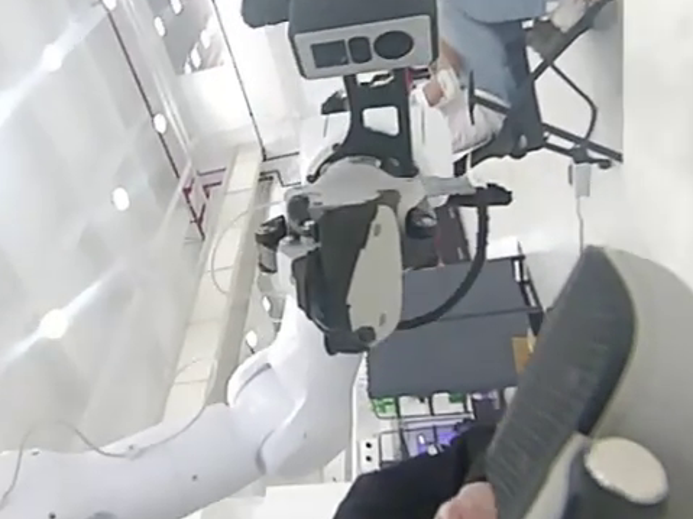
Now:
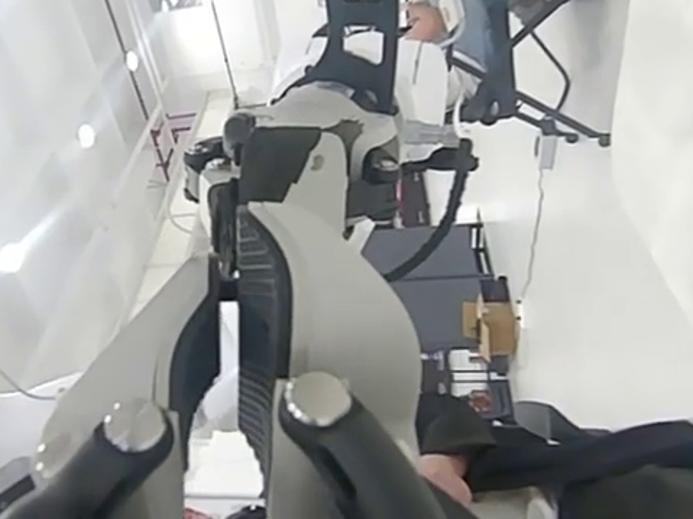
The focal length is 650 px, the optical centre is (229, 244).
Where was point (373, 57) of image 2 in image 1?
[391, 129]
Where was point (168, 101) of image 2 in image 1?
[197, 159]
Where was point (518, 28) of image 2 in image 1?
[537, 62]
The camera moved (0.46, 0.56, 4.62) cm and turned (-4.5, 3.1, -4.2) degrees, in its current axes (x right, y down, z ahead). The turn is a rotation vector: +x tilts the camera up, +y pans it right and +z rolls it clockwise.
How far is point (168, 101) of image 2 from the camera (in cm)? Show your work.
Match in image 1: (197, 159)
Lens distortion: small
With the camera's turn undone = (197, 159) rotated by (4.5, -3.1, 4.2) degrees = (169, 103)
Shift in y = 103 − 101 = 2 px, too small to triangulate
Depth ≈ 684.7 cm
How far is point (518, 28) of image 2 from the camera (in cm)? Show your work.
Match in image 1: (537, 62)
Lens distortion: small
With the camera's turn undone = (537, 62) rotated by (4.5, -3.1, 4.2) degrees = (516, 33)
Shift in y = 33 − 28 = 5 px, too small to triangulate
Depth ≈ 281.6 cm
